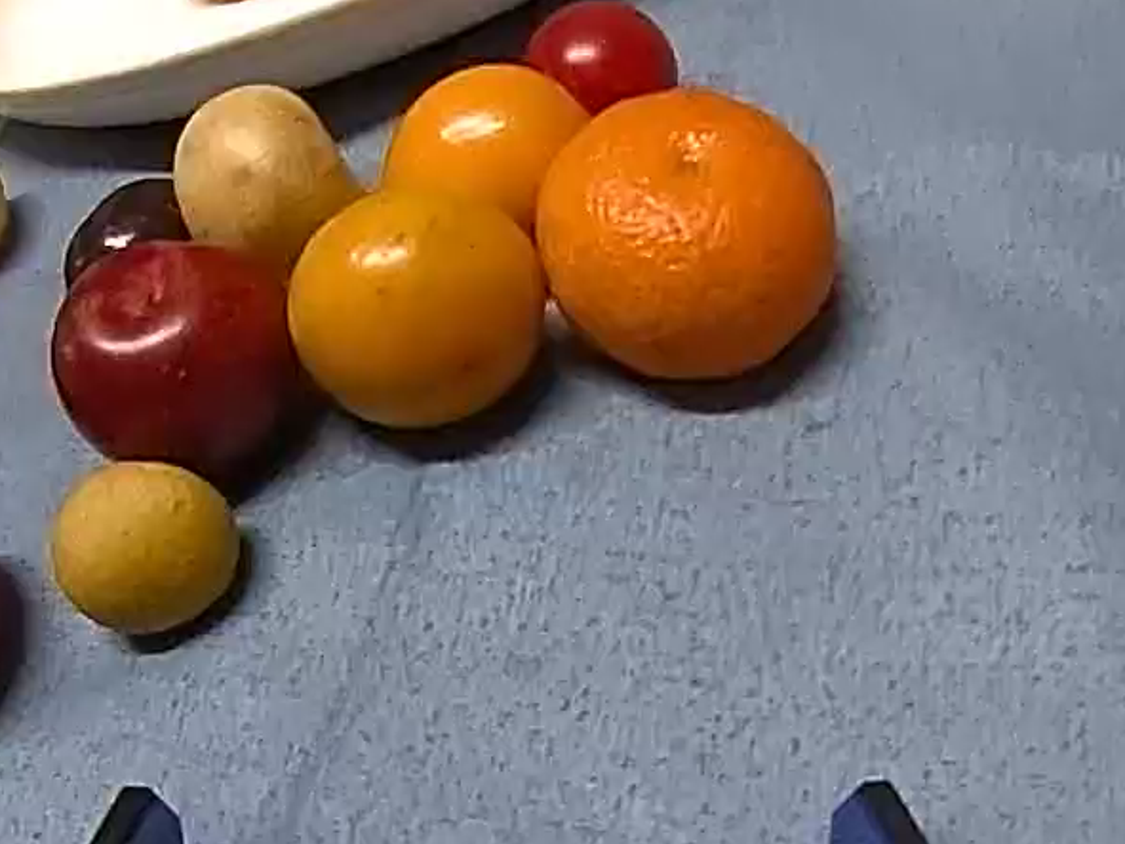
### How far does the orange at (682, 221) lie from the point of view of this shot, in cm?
I'd say 15.4 cm.

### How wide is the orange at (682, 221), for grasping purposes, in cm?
It's about 4.2 cm across.

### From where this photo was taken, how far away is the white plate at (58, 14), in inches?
Its depth is about 13.2 in.

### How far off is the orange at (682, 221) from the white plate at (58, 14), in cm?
Somewhere around 27.7 cm.

